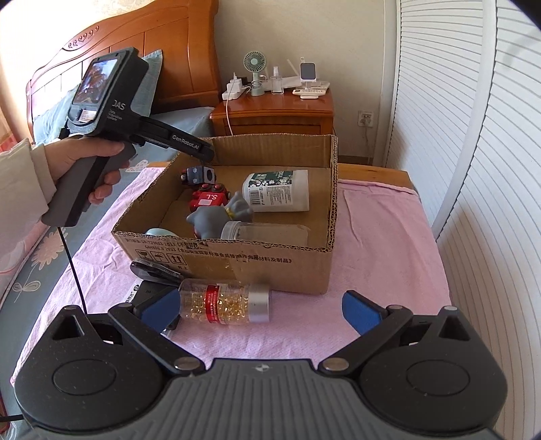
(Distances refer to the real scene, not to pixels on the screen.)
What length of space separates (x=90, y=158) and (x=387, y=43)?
50.04 inches

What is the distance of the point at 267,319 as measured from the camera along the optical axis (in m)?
0.231

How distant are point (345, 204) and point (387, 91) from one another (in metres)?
1.040

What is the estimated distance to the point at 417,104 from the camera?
73.5cm

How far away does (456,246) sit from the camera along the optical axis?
46.9cm

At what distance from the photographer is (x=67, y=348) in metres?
0.047

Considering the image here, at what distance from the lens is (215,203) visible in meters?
0.325

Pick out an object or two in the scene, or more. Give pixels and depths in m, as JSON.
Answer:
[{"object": "capsule bottle", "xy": [225, 301], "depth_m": 0.231}, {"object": "pink cloth", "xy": [389, 244], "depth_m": 0.301}]

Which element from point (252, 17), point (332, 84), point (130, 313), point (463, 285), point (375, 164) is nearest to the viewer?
point (130, 313)

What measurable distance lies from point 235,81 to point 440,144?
0.854 metres

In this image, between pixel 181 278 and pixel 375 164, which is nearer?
pixel 181 278

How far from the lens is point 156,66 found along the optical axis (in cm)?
91.0

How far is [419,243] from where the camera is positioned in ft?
0.964

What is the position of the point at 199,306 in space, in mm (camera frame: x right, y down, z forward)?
(-61, 72, 233)

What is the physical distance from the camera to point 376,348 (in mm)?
61

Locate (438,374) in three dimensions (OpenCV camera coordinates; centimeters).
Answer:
(4.4, 3.6, 4.4)

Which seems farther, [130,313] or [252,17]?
[252,17]

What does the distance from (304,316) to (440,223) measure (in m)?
0.542
